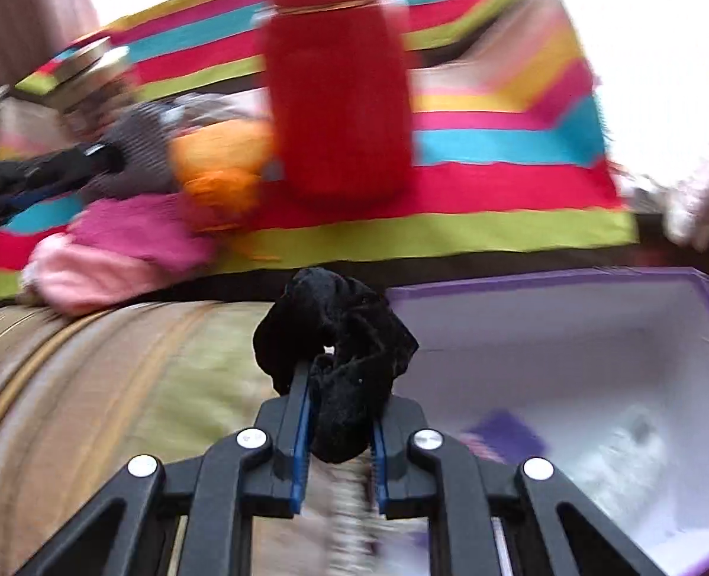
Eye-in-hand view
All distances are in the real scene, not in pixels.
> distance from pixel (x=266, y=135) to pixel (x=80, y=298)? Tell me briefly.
It comes to 201mm.
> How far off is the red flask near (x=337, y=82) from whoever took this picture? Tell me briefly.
219mm, roughly.
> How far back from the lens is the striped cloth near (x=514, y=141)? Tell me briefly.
Roughly 346mm.
